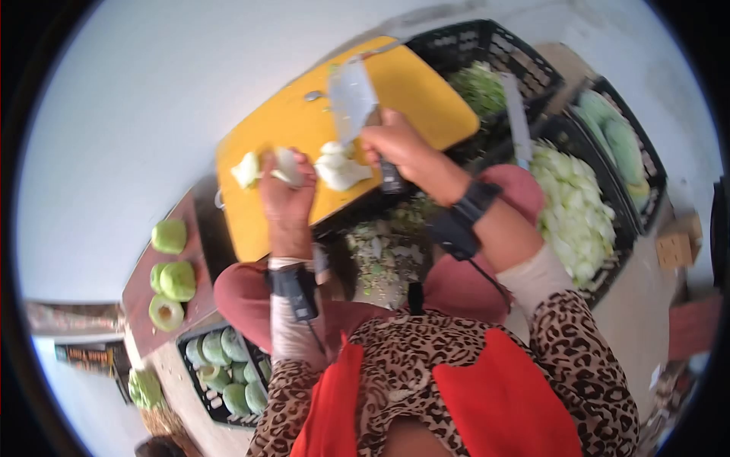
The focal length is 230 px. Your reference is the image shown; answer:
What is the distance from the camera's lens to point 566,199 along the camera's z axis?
414mm

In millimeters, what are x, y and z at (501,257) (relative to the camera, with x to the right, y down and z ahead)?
(160, 28, 262)

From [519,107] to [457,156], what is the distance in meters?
0.226

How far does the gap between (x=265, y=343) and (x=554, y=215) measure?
0.643m

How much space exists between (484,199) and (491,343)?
6.24 inches

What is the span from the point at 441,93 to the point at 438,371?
18.32 inches

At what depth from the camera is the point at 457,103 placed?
0.386 metres

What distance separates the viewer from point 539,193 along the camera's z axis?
27.6cm

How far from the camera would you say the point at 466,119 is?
38.0cm

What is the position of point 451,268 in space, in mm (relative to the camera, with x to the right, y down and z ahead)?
(132, 56, 381)

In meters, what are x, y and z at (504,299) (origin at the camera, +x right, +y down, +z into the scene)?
(0.213, 0.104, 0.328)

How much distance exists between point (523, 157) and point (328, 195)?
42.8cm

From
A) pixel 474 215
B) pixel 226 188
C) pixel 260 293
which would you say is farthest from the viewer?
pixel 226 188

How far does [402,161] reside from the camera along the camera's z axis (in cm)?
26.1

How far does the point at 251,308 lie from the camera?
0.314 meters

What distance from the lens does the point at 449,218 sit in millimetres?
252

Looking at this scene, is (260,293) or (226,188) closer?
(260,293)

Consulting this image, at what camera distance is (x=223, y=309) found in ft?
1.047

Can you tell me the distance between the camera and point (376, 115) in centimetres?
29.9

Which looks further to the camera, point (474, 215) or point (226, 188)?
point (226, 188)

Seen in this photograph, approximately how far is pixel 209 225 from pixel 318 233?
471 millimetres

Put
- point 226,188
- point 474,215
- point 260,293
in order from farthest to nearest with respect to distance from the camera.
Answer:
point 226,188 → point 260,293 → point 474,215
